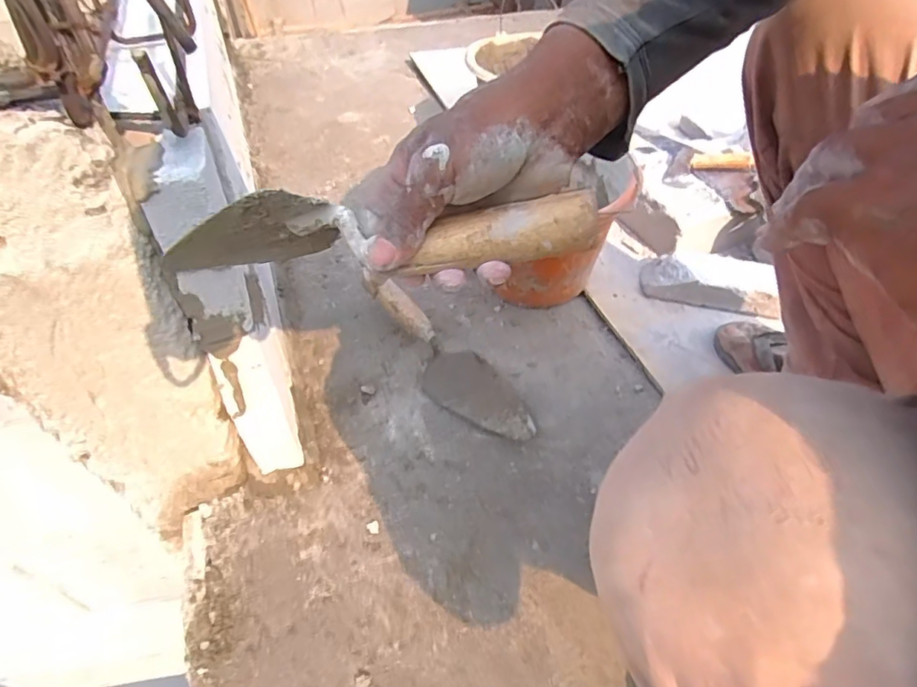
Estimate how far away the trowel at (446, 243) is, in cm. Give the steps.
Edges: (184, 235), (592, 232)
Real size ~ 23.7 cm
Size in pixels = sqrt((592 - 184)**2 + (235 - 232)**2) = 408 px
Focal length ~ 550 px
Distance = focal length * real size / size in pixels = 550 * 23.7 / 408 = 31.9 cm
